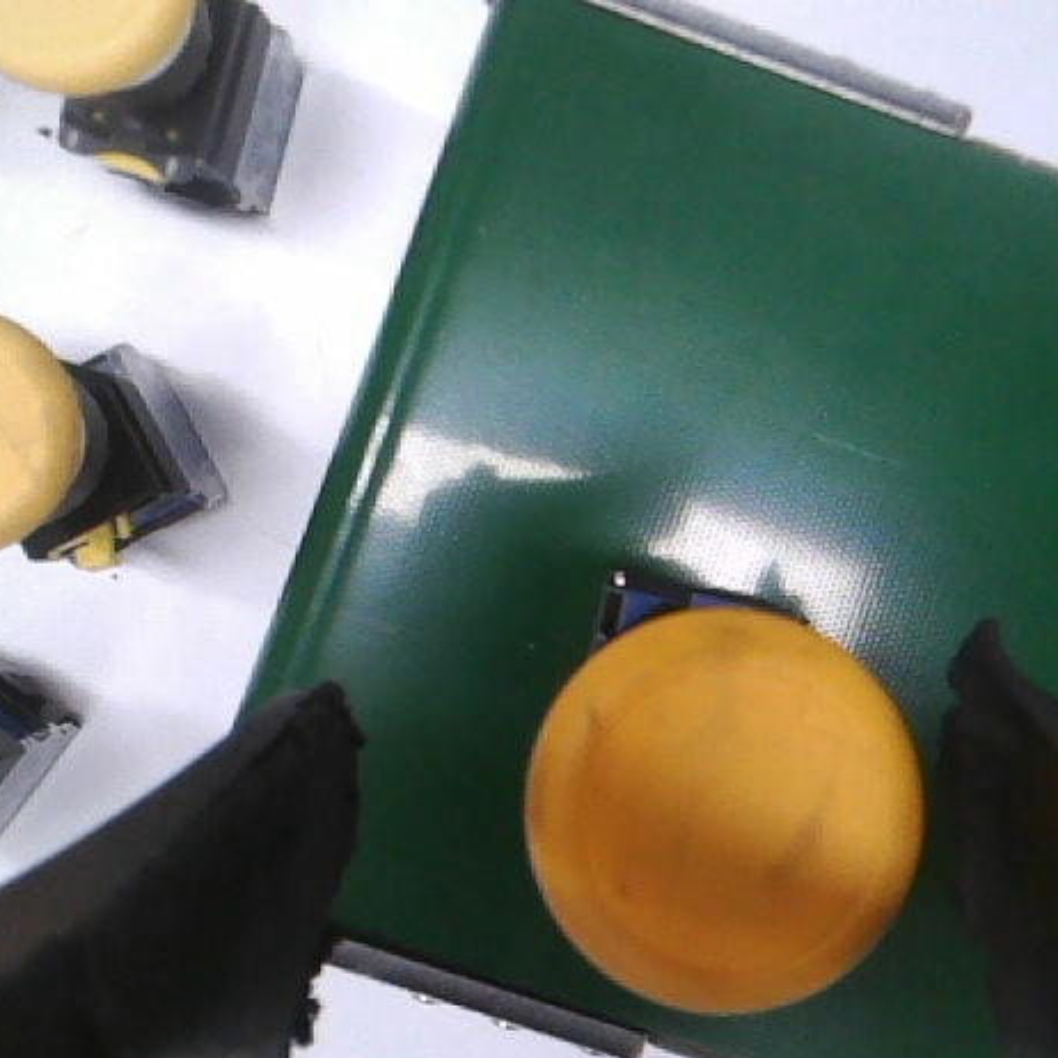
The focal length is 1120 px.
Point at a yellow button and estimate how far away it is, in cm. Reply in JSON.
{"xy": [727, 788], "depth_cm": 12.0}
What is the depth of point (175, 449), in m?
0.221
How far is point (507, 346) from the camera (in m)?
0.179
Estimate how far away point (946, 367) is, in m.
0.182
